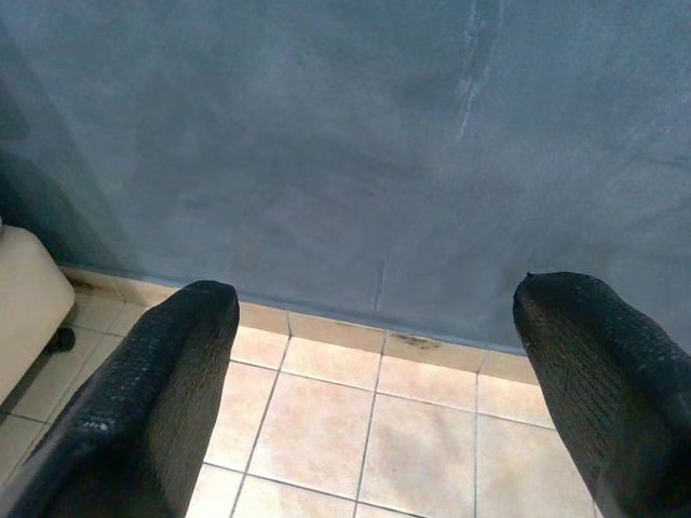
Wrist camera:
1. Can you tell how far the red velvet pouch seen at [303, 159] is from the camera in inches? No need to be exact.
No red velvet pouch in this image
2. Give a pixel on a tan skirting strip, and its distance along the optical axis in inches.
[356, 336], 33 inches
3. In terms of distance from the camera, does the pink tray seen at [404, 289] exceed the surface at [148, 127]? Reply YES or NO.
Not in the image
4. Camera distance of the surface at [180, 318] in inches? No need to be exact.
3 inches
